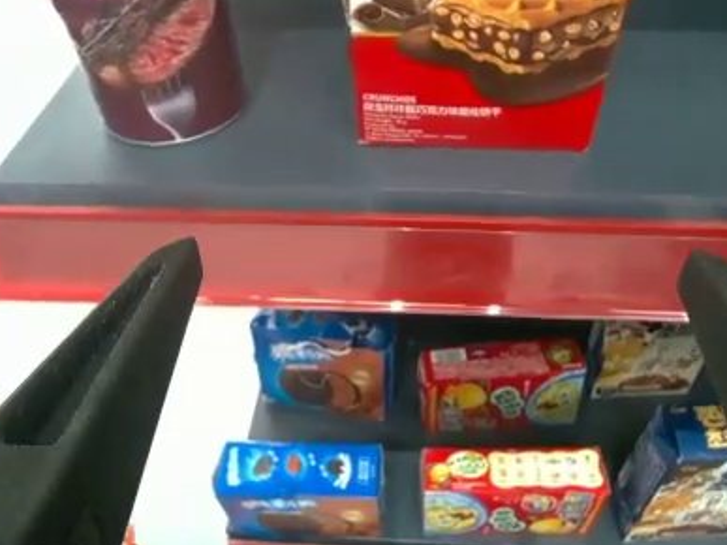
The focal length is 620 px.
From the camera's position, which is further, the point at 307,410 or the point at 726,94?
the point at 307,410

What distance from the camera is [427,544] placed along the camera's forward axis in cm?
52.8

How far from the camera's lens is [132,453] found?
0.096 meters

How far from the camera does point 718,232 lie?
225 mm

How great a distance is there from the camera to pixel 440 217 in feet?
0.771

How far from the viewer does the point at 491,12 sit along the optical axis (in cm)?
21.6

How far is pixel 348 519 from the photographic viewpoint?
1.681 feet

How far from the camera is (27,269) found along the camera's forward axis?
0.255 m

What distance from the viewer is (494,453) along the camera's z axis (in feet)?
1.655

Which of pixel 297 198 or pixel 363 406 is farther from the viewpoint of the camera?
pixel 363 406

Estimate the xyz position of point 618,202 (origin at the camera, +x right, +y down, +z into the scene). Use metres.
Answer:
(0.098, -0.027, 0.232)

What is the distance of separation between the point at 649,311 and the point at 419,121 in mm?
119

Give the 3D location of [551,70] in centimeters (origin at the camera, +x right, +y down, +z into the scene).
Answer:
(7.0, -7.5, 22.8)

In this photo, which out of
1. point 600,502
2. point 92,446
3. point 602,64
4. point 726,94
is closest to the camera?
point 92,446

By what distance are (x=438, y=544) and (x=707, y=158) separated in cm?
40.9

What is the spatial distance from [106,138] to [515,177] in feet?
0.573

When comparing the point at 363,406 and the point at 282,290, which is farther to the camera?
the point at 363,406

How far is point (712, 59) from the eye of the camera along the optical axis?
294mm

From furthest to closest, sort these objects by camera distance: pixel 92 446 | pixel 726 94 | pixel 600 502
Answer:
1. pixel 600 502
2. pixel 726 94
3. pixel 92 446

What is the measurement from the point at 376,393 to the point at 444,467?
12.3 centimetres

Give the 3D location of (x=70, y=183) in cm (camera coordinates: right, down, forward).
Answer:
(-11.6, -3.5, 25.1)

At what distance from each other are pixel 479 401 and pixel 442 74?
1.326 feet

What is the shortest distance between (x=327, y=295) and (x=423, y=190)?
57mm
